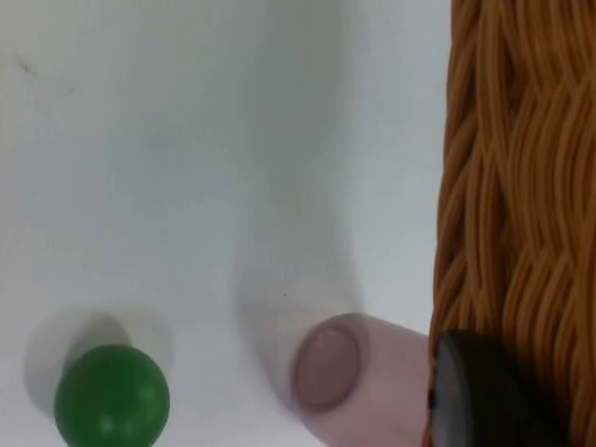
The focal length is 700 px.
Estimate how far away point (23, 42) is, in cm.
26.7
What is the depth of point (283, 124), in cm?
33.2
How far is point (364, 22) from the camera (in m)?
0.352
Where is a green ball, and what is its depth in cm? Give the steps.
Position in the image: (113, 396)
Edges: (56, 396), (169, 396)
Span in pixels = 169 - 56 = 113 px
Physical span ~ 4.2 cm
Depth = focal length * physical span / span in pixels = 700 * 4.2 / 113 = 26.0 cm
